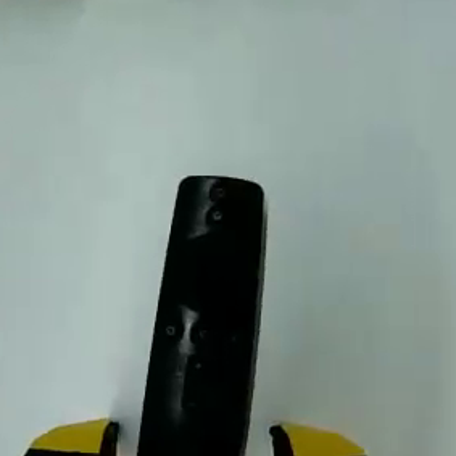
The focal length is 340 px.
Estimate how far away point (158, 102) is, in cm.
18.4
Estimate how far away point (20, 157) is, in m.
0.175
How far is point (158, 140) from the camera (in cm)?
17.4
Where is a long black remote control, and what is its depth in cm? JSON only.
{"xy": [207, 319], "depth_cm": 12.8}
